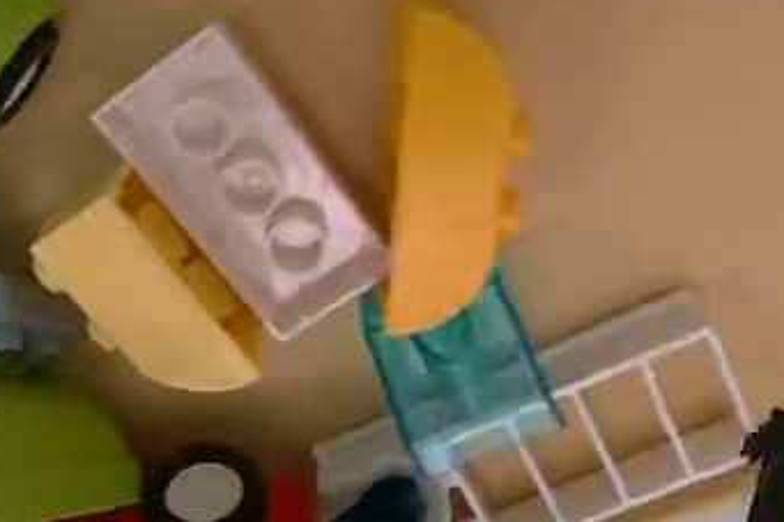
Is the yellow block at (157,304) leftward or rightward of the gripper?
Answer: left
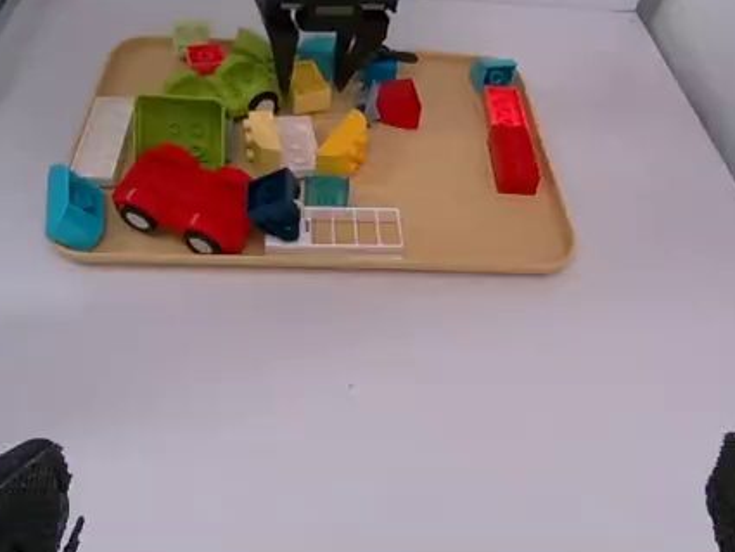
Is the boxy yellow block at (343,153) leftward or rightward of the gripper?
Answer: left
